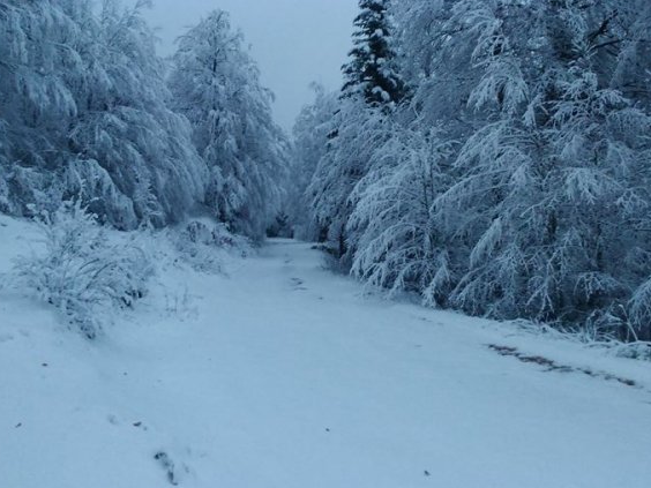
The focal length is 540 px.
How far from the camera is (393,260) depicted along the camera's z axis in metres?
11.6

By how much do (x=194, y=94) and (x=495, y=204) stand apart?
16641 mm

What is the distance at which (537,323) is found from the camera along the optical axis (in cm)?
843

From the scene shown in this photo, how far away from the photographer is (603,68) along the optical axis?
10960 mm

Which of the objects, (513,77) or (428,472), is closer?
(428,472)

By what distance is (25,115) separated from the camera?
14051mm

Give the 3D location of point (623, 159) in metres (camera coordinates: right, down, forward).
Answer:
(4.76, -1.35, 8.56)

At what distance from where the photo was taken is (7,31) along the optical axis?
11.2 meters

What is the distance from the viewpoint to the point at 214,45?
922 inches

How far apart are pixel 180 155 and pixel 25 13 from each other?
803cm

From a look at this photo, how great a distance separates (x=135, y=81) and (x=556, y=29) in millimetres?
12274

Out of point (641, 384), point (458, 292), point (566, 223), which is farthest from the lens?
point (458, 292)

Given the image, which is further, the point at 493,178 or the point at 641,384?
the point at 493,178

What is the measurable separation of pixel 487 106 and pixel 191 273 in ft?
27.9

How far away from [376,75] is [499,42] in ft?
29.3

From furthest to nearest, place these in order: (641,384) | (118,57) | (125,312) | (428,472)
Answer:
(118,57), (125,312), (641,384), (428,472)

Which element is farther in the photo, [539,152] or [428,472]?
[539,152]

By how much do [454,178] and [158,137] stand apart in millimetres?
10335

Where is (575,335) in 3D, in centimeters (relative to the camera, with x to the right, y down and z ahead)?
(357, 130, 769)

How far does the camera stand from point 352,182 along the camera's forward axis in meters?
18.1

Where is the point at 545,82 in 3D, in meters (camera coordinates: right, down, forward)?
(4.12, -3.03, 10.09)

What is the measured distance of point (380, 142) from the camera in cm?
1524

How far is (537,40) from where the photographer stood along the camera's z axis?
10.4m
